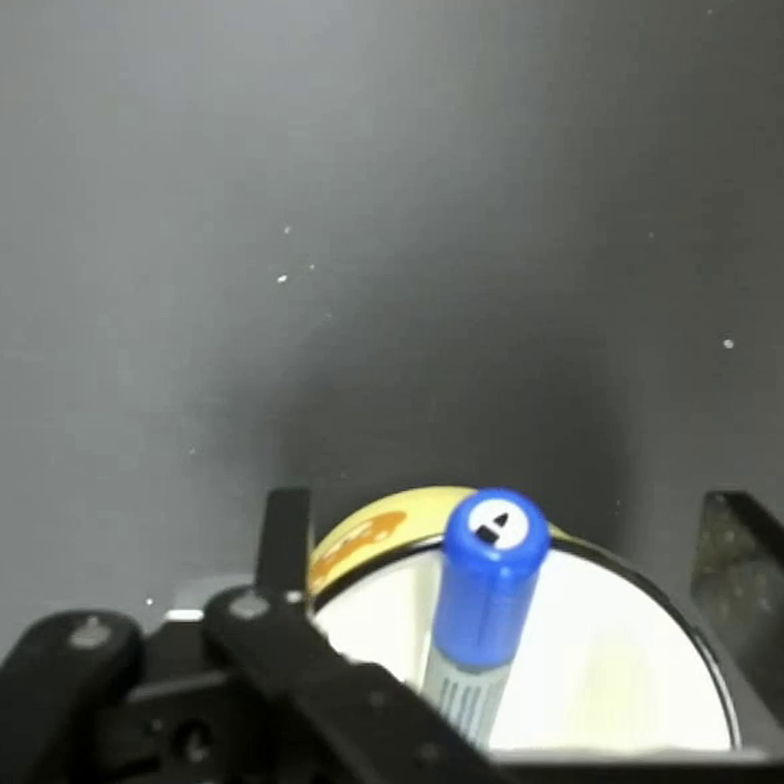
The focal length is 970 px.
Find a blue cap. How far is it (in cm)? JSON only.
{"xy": [498, 527], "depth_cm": 15.9}
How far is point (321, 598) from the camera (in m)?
0.18
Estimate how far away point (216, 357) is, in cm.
26.7
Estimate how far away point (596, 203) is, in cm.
26.4
